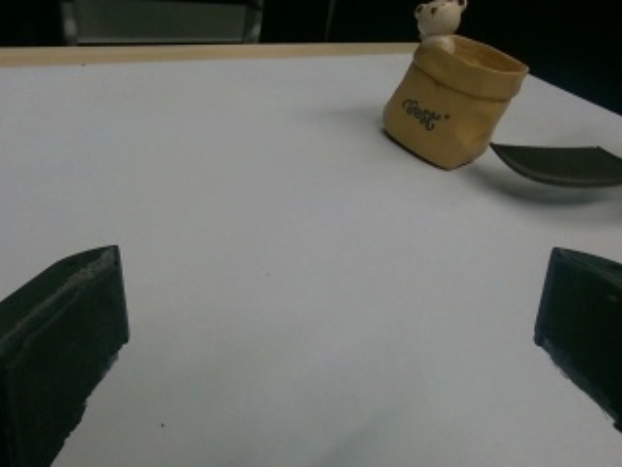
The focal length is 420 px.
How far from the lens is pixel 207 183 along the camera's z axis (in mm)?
243

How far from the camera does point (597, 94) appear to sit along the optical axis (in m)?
1.22

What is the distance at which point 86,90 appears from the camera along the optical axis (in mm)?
293

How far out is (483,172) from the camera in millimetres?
339

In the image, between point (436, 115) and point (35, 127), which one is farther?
point (436, 115)

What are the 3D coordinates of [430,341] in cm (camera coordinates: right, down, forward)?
(5.4, 4.9, 19.2)

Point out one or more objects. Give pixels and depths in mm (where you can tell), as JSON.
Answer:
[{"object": "bear", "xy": [440, 18]}, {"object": "toy knife", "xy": [566, 164], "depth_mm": 314}, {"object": "tan holder", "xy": [453, 111], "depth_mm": 296}]

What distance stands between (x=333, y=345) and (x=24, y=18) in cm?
141.8

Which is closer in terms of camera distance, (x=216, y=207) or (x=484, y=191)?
(x=216, y=207)

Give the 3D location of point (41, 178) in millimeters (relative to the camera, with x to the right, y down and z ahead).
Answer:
(-141, -29, 214)

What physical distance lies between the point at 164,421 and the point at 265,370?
0.132 ft

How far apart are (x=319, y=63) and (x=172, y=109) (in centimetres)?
21.1

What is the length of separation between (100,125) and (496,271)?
0.26 metres

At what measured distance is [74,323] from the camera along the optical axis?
0.07 m

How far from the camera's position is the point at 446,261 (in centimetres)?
24.0

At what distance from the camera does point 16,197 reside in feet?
0.65

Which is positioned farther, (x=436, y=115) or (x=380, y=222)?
(x=436, y=115)

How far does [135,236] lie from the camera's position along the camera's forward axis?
0.652ft
